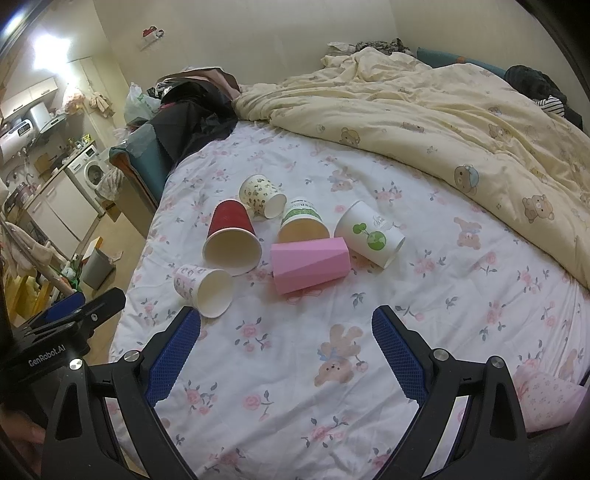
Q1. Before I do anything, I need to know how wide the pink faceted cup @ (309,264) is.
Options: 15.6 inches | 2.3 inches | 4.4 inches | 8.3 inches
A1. 2.3 inches

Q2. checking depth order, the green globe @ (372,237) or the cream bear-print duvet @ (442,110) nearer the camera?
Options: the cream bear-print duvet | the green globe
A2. the green globe

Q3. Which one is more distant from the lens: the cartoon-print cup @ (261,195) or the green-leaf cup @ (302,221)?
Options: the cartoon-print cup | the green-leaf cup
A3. the cartoon-print cup

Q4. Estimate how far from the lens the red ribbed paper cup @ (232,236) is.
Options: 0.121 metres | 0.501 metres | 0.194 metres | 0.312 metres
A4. 0.312 metres

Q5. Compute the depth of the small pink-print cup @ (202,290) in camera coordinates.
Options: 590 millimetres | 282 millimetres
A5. 282 millimetres

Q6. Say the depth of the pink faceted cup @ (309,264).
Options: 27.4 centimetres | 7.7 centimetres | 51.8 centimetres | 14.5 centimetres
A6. 27.4 centimetres

